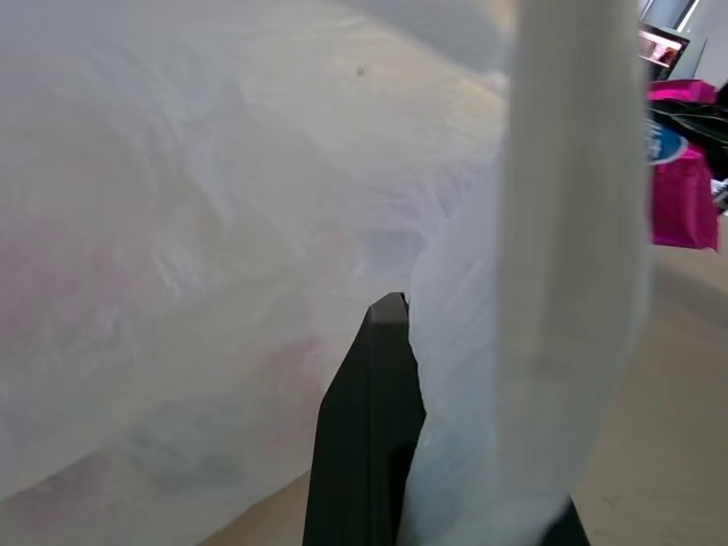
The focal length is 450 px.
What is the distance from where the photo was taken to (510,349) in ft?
0.402

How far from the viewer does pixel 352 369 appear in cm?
7.5

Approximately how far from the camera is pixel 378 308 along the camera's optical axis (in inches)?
3.68

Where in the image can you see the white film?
[205, 205]

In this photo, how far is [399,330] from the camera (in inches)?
3.23

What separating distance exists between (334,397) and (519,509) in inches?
1.22

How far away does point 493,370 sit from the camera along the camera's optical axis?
0.108 metres

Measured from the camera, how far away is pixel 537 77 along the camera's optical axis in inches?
4.80

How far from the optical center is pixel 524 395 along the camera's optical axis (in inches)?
4.57

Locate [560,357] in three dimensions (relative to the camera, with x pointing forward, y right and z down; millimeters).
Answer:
(144, 63, 27)

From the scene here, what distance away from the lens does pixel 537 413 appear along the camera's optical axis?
0.110 metres

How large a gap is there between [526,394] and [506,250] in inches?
1.50

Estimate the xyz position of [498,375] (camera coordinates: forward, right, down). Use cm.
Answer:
(11.0, 3.3, 2.5)
